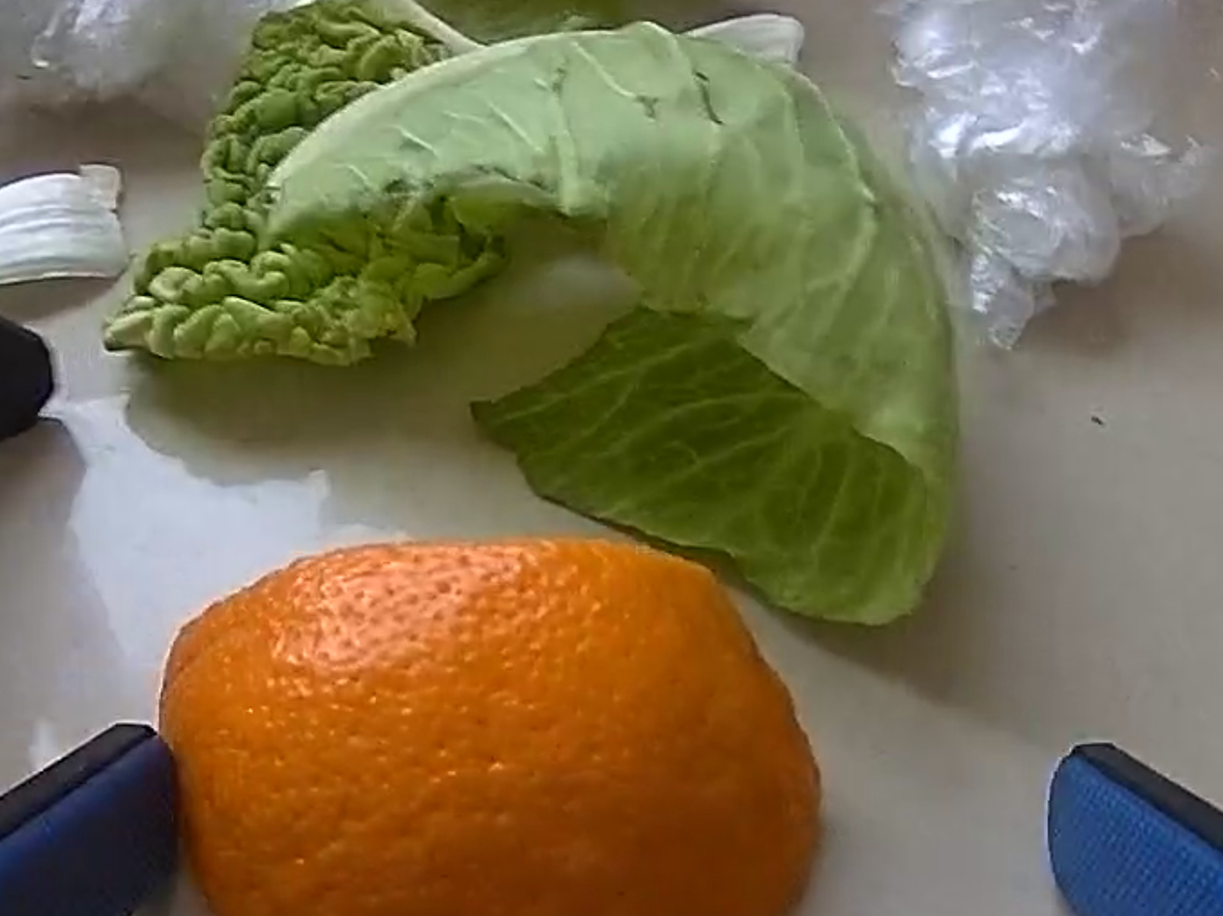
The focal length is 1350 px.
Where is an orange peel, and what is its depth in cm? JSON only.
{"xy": [495, 788], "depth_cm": 12.6}
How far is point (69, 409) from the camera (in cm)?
20.3
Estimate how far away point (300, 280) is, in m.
0.202
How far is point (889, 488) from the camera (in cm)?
17.6
